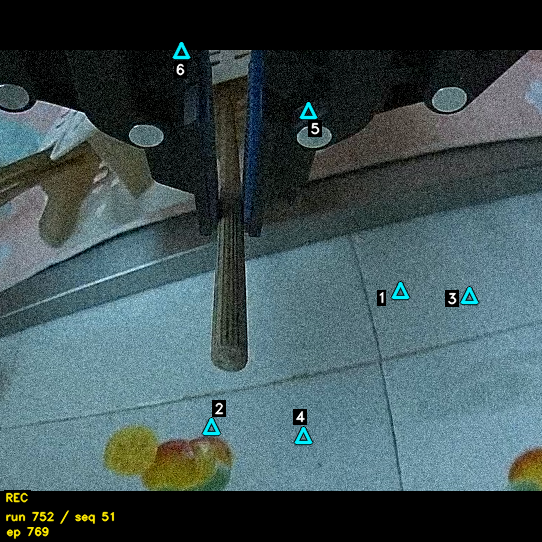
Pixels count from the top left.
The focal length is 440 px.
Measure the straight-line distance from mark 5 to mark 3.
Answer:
22.8 cm.
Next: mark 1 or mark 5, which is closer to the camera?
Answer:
Mark 5.
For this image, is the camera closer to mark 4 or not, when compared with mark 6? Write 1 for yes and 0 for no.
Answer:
0
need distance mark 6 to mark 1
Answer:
24.4 cm.
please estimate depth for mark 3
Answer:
26.7 cm.
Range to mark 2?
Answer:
26.6 cm.
